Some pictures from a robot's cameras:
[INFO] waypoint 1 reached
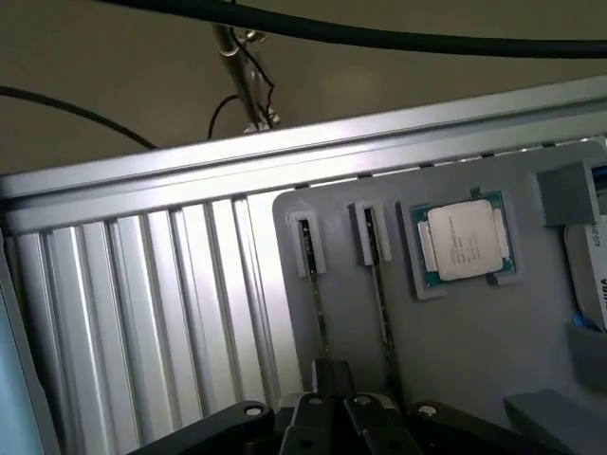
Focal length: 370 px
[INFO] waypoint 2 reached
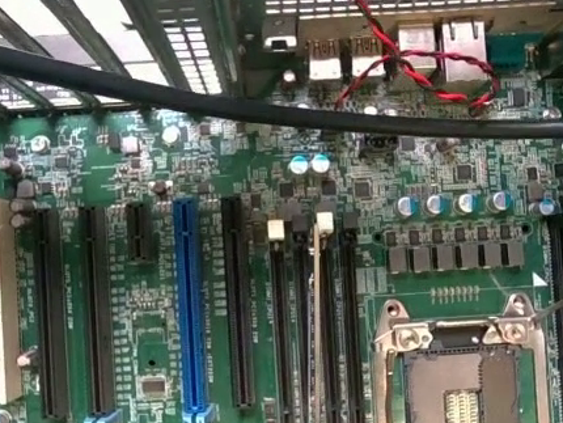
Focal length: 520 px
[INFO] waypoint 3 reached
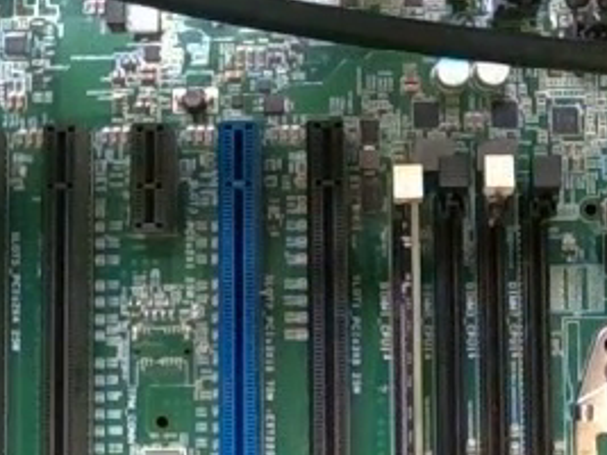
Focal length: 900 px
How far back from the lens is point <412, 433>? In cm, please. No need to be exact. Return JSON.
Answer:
{"result_cm": 21}
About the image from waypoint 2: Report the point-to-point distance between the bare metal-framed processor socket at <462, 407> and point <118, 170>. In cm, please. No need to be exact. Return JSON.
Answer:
{"result_cm": 18}
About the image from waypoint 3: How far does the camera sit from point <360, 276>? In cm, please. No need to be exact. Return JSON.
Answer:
{"result_cm": 21}
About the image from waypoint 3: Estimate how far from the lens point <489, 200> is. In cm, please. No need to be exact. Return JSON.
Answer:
{"result_cm": 20}
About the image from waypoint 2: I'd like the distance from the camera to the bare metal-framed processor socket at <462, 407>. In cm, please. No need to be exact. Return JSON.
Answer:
{"result_cm": 22}
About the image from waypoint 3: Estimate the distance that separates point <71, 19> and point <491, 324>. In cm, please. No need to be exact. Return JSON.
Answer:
{"result_cm": 13}
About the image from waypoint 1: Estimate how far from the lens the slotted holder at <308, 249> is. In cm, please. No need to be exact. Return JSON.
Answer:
{"result_cm": 20}
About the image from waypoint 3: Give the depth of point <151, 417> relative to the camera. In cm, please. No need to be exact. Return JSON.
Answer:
{"result_cm": 21}
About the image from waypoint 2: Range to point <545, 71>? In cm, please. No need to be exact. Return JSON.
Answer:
{"result_cm": 23}
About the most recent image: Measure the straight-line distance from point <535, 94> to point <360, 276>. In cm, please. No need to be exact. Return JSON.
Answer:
{"result_cm": 6}
